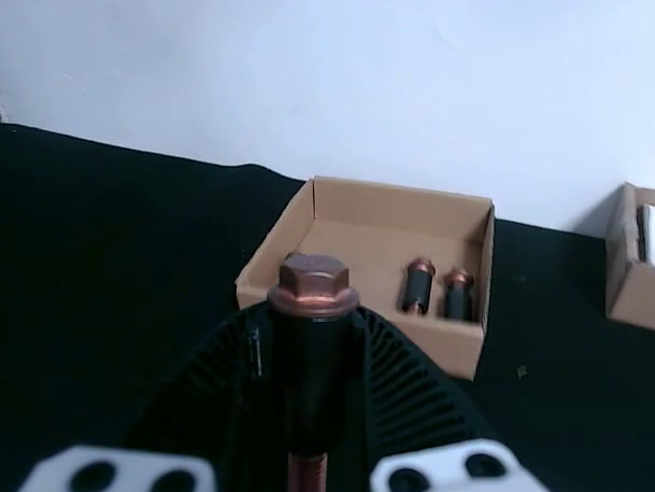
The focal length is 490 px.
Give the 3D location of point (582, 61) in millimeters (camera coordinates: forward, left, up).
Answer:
(351, -183, 132)

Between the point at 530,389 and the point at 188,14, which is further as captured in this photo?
the point at 188,14

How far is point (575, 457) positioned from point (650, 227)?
18.5 centimetres

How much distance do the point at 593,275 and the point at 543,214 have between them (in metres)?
0.069

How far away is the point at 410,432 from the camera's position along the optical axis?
85 mm

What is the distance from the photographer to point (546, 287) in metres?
0.363

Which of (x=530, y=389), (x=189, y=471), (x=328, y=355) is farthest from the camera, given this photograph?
(x=530, y=389)

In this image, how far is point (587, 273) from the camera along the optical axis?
0.374 m

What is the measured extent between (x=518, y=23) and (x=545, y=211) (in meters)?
0.154

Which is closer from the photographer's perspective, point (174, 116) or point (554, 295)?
point (554, 295)

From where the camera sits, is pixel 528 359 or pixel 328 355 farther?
pixel 528 359

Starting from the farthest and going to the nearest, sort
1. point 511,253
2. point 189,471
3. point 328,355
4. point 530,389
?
point 511,253, point 530,389, point 328,355, point 189,471

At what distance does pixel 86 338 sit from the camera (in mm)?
317

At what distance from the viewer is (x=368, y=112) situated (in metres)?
0.425

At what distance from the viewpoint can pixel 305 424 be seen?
0.122 metres

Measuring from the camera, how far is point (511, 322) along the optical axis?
0.336 m

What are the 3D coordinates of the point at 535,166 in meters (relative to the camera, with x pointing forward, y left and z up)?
(0.401, -0.169, 0.065)

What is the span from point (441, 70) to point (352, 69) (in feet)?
0.243

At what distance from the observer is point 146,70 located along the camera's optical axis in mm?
478

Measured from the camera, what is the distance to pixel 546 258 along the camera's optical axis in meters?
0.392

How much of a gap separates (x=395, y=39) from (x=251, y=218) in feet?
0.622

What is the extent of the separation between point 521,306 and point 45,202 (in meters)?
0.433

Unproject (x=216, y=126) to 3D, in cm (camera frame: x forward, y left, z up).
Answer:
(48.6, 11.1, 12.0)
